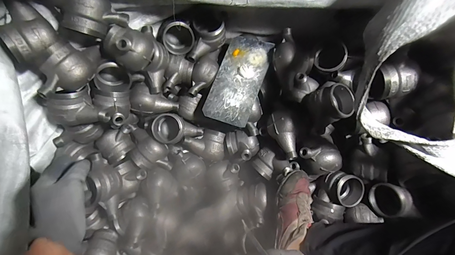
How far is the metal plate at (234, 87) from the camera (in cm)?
63.6
